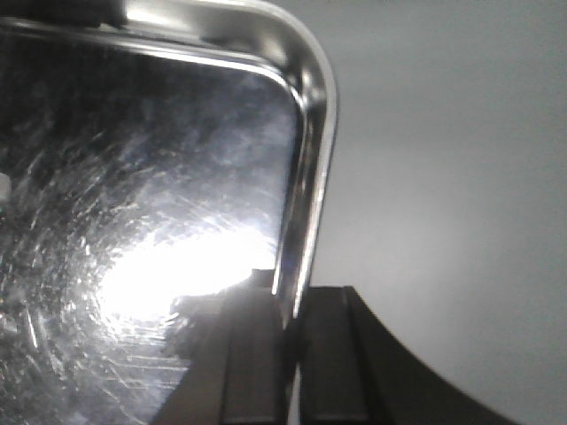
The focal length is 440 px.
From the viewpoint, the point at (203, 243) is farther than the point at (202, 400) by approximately 2.8 inches.
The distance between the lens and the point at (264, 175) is 5.9 inches.
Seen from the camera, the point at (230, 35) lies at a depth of 5.7 inches.
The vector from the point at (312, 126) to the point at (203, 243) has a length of 2.2 inches.
